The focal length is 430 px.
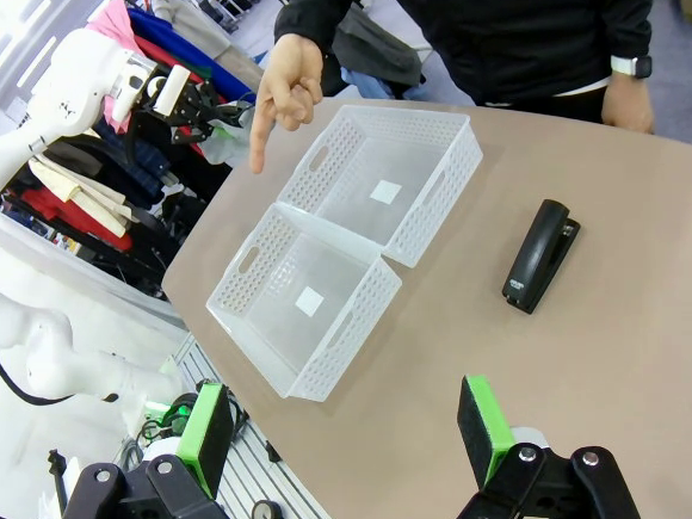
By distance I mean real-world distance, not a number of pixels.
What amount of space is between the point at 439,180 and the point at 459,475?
0.346 metres

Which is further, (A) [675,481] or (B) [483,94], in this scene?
(B) [483,94]

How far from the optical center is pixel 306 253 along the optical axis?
72.5cm

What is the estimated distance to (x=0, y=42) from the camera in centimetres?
307.5

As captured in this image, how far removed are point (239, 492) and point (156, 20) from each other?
1.941 meters

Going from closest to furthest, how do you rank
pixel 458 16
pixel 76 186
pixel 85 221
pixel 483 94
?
1. pixel 458 16
2. pixel 483 94
3. pixel 76 186
4. pixel 85 221

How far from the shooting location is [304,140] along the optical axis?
0.925 meters

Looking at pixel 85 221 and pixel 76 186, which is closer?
pixel 76 186

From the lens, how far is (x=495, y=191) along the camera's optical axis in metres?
0.543

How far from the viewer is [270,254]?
74.4 cm

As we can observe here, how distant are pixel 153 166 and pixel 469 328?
1809 mm

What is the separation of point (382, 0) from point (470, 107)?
3.401 meters

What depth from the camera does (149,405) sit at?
0.916 m

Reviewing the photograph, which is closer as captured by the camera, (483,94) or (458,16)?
(458,16)

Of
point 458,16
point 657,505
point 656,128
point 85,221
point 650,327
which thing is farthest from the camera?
point 85,221

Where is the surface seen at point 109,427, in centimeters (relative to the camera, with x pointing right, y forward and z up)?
(-124.7, 193.0, -88.5)

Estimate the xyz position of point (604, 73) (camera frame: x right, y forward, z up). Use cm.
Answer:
(41.9, 57.0, 30.2)

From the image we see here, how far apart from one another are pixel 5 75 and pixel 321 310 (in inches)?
195.77

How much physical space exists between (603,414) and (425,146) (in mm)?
471

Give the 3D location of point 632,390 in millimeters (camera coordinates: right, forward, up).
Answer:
(269, 330, -121)

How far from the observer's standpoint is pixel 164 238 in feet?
9.940

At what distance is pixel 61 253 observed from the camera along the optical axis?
6.390 feet

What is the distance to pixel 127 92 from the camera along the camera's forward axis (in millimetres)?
579
